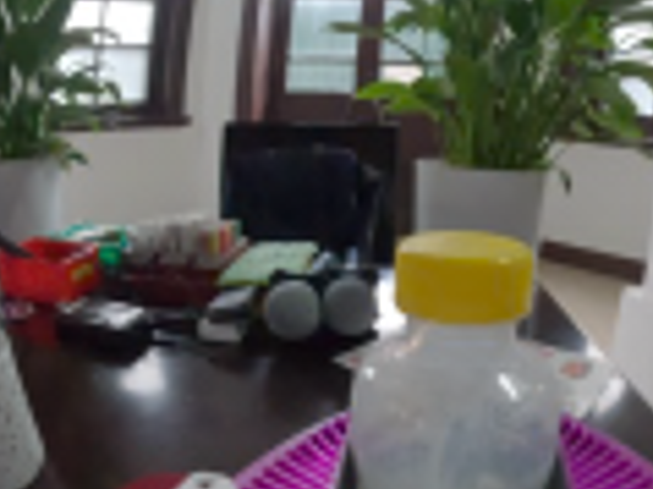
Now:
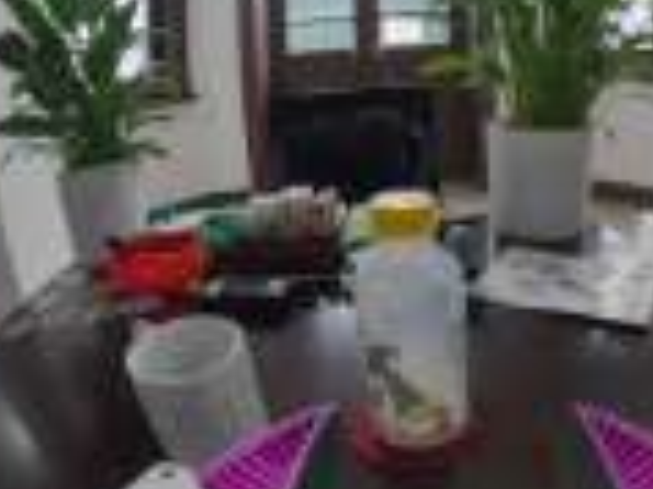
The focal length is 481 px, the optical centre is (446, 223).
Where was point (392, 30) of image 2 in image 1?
[392, 77]
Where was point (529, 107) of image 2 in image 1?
[471, 142]
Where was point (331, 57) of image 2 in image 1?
[329, 100]
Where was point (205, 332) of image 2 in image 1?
out of view
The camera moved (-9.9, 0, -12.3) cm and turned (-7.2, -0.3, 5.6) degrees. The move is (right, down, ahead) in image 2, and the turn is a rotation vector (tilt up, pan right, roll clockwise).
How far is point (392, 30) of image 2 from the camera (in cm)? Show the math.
Match in image 1: (392, 77)
Lens distortion: too large to triangulate
Depth ≈ 348.6 cm
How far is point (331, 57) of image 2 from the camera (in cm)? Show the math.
Match in image 1: (329, 100)
Lens distortion: too large to triangulate
Depth ≈ 351.6 cm
